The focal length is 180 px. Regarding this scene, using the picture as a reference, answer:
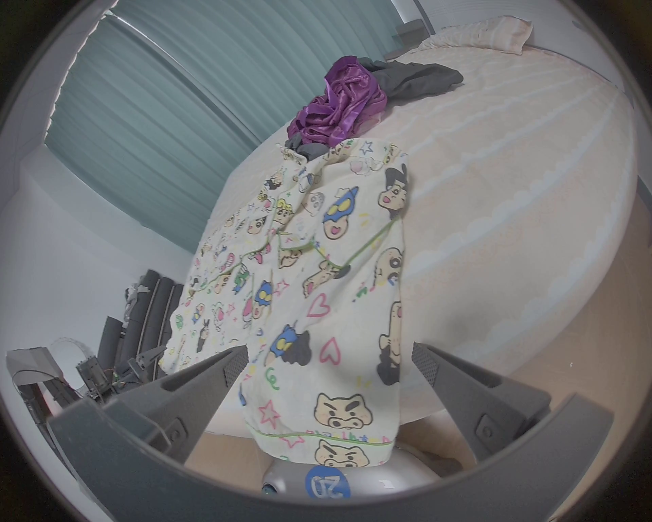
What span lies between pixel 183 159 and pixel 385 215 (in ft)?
6.369

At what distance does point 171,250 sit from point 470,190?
2.527 m

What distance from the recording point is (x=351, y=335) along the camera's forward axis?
13.7 centimetres

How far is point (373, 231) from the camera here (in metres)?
0.161

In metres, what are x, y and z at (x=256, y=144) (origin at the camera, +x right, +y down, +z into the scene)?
(-0.599, -1.013, 1.300)

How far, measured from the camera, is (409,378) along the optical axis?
0.101 m

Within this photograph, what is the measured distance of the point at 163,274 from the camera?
1509 millimetres

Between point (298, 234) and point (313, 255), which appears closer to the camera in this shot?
point (313, 255)

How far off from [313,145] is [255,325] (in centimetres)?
34.8

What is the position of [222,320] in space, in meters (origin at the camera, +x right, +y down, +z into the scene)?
(-0.167, 0.095, 0.251)

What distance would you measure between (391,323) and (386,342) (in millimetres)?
15

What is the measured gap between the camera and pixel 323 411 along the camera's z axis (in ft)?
0.384

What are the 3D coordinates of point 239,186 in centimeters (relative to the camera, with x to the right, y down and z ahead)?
(-37.0, -32.4, 67.9)

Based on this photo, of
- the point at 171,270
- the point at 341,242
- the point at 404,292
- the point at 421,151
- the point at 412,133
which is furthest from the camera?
the point at 171,270

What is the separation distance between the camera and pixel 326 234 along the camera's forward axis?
17.7 centimetres

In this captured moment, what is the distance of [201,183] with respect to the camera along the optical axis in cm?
143.5

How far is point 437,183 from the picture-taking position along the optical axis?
0.158 meters

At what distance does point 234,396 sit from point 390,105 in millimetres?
592

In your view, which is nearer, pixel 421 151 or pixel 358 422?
pixel 358 422

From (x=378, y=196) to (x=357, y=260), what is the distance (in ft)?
0.214

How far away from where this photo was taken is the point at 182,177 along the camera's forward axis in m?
1.318

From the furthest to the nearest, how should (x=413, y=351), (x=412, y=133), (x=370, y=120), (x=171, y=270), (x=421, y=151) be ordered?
(x=171, y=270) > (x=370, y=120) > (x=412, y=133) > (x=421, y=151) > (x=413, y=351)
